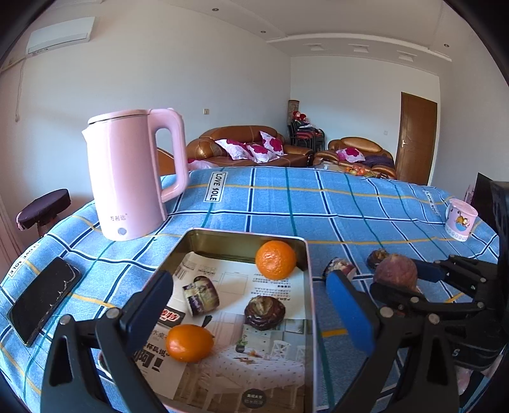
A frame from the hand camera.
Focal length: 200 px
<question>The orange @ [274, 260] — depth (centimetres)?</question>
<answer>approx. 20.4cm</answer>
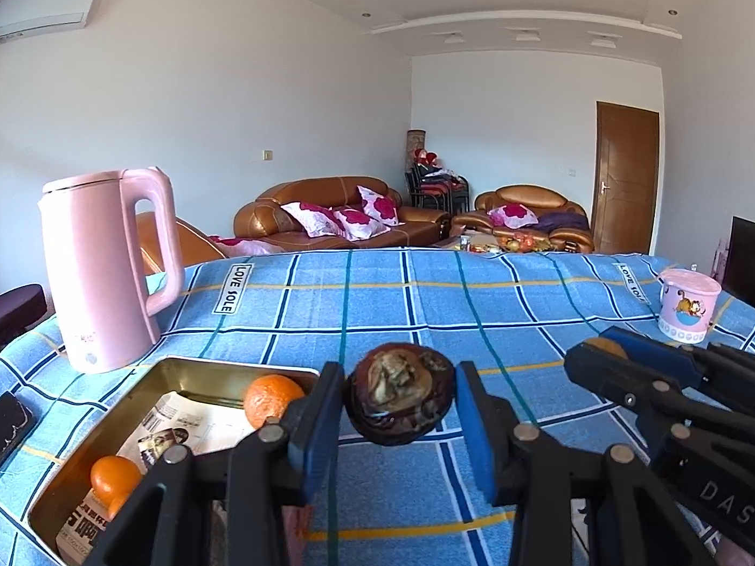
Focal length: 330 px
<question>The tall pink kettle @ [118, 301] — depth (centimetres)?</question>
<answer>approx. 26.1cm</answer>
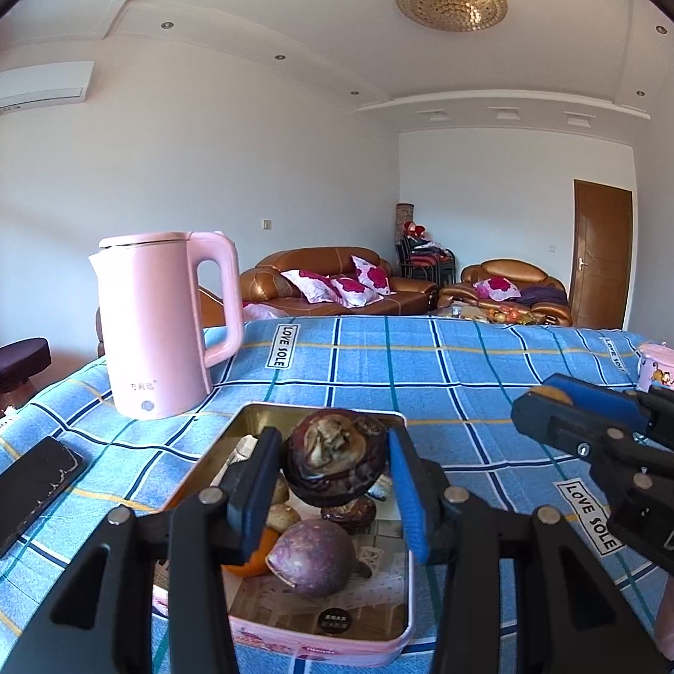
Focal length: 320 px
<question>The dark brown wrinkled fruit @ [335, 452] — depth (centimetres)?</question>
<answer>approx. 10.5cm</answer>
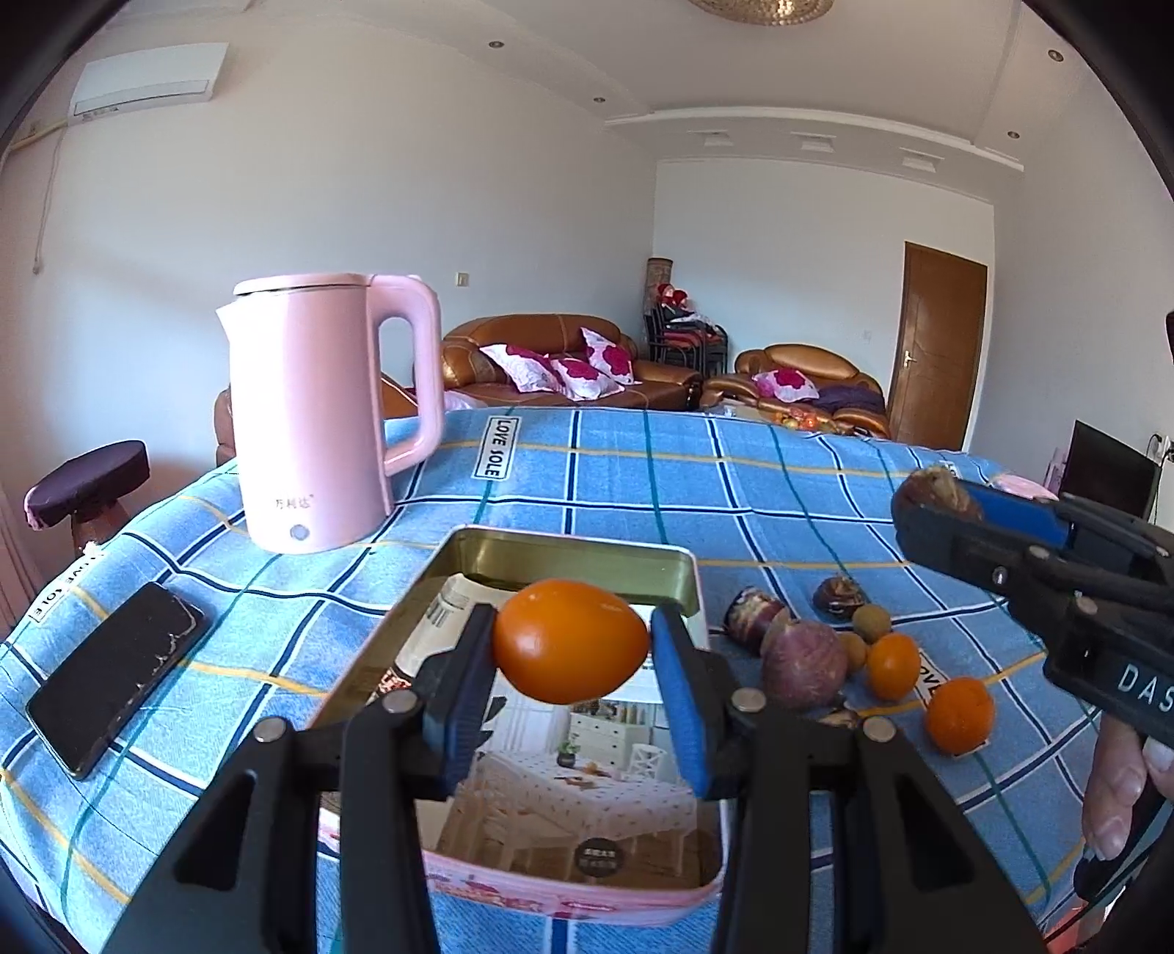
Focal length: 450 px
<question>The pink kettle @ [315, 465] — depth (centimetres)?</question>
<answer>approx. 29.7cm</answer>
